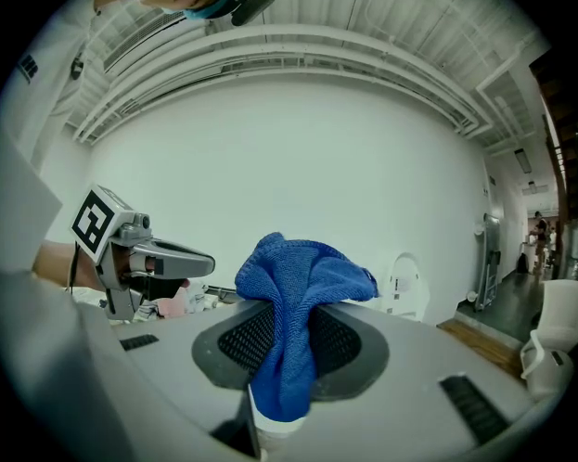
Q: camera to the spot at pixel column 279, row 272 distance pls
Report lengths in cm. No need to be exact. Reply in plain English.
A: Measured from the camera, the spot at pixel column 279, row 272 is 10 centimeters away.
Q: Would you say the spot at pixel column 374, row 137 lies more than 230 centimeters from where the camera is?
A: no
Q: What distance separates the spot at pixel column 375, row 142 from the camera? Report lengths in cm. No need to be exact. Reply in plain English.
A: The estimated depth of the spot at pixel column 375, row 142 from the camera is 93 centimeters.
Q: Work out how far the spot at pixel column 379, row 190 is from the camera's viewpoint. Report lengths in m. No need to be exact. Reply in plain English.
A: In this image, the depth of the spot at pixel column 379, row 190 is roughly 0.93 meters.
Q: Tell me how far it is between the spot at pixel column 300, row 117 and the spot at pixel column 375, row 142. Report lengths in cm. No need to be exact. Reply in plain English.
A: Taking depth into account, the spot at pixel column 300, row 117 and the spot at pixel column 375, row 142 are 65 centimeters apart.
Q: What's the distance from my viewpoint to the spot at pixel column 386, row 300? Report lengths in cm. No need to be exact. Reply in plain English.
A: The spot at pixel column 386, row 300 has a depth from the camera of 78 centimeters.
